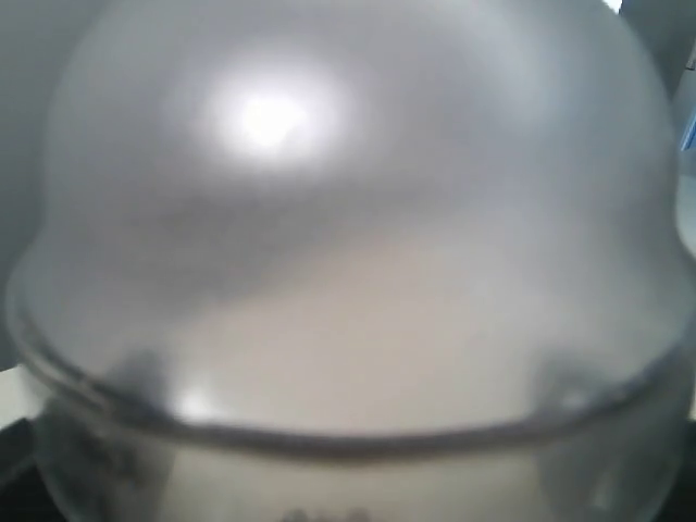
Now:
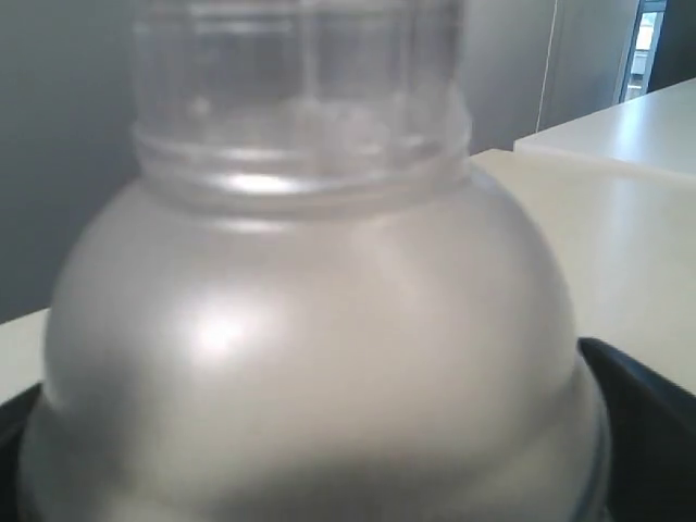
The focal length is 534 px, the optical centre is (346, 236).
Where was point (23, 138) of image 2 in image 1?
out of view
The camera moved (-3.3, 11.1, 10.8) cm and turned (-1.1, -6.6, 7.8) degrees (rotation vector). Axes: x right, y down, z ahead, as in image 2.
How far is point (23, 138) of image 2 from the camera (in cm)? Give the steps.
Same point in image 1: out of view, so can't triangulate
Depth ≈ 64.1 cm
